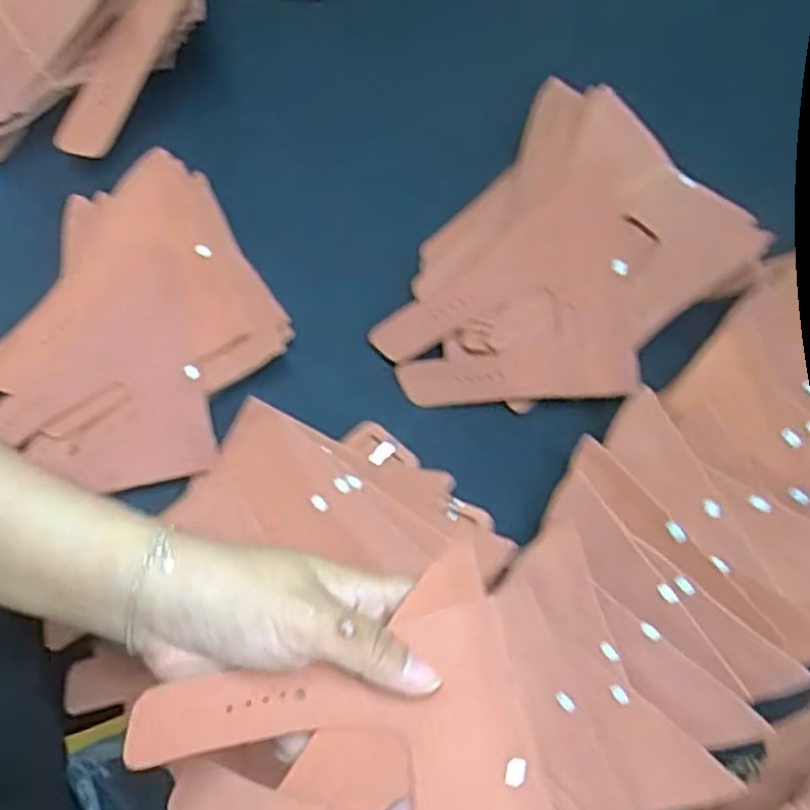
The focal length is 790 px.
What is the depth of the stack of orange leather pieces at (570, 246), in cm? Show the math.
Edge pixels: (652, 136), (415, 405)
Actual size ≈ 23.7 cm
Apparent size = √((652 − 415)² + (405 − 136)²) = 359 px
Depth = focal length × actual size / apparent size = 790 × 23.7 / 359 = 52.2 cm
